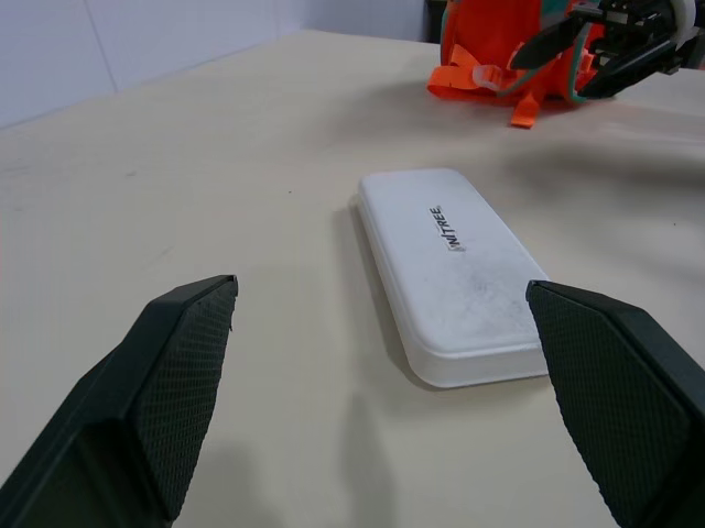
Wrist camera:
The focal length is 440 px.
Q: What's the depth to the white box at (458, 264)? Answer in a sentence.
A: The camera is separated from the white box at (458, 264) by 23.0 cm.
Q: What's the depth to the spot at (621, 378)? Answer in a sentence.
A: The camera is separated from the spot at (621, 378) by 6.9 cm.
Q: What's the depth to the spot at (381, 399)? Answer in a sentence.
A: The camera is separated from the spot at (381, 399) by 20.8 cm.
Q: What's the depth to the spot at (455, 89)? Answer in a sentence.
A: The camera is separated from the spot at (455, 89) by 54.2 cm.
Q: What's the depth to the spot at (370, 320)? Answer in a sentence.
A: The camera is separated from the spot at (370, 320) by 24.7 cm.
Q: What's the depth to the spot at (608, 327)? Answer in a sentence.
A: The camera is separated from the spot at (608, 327) by 7.2 cm.
